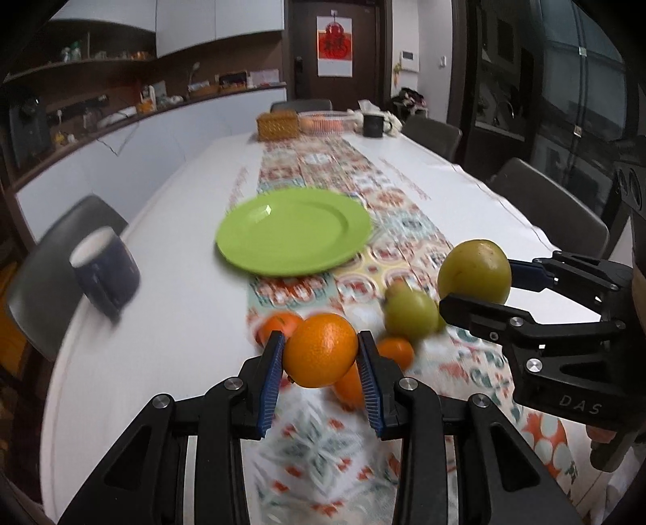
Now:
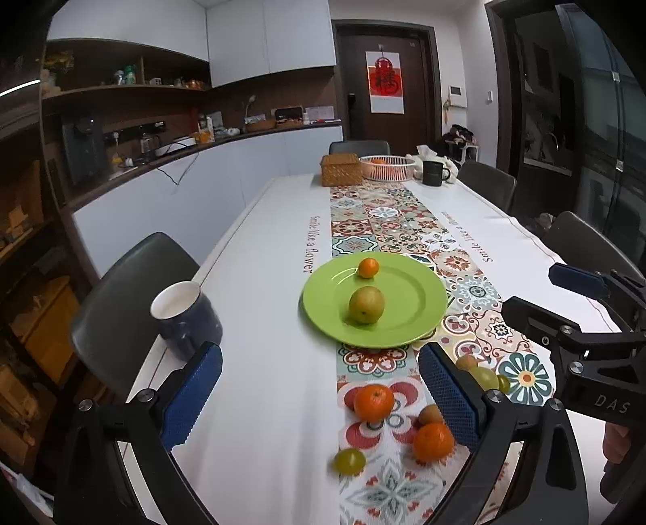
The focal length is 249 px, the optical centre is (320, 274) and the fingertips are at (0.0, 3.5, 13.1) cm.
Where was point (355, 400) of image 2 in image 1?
[262, 330]
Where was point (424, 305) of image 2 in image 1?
[346, 231]
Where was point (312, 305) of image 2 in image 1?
[225, 241]
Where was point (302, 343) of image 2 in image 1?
[214, 280]
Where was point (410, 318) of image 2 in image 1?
[329, 245]
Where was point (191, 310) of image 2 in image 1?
[104, 254]
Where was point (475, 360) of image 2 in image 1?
[406, 285]
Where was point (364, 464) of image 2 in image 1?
[277, 409]
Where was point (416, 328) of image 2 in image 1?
[335, 252]
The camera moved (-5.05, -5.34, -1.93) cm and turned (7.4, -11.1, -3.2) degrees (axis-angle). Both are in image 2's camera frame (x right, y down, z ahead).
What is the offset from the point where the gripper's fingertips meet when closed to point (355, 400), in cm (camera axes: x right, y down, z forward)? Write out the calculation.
Match in image 1: (262, 330)
Lens distortion: too large to triangulate
Estimated depth ~ 22.4 cm
Right of the camera ~ 3.6 cm
Down from the camera ~ 12.6 cm
From the fingertips = (right, down, depth) - fingertips = (3.6, 12.6, 22.4) - (0.0, 3.5, 13.1) = (3.6, 9.1, 9.3) cm
Would the fingertips close on that exact spot? no
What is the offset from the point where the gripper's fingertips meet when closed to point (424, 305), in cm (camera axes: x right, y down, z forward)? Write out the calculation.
Match in image 1: (346, 231)
Lens distortion: too large to triangulate
Estimated depth ~ 34.1 cm
Right of the camera ~ 15.3 cm
Down from the camera ~ 4.4 cm
From the fingertips = (right, down, depth) - fingertips = (15.3, 4.4, 34.1) - (0.0, 3.5, 13.1) = (15.3, 0.9, 21.0) cm
Would the fingertips close on that exact spot? no
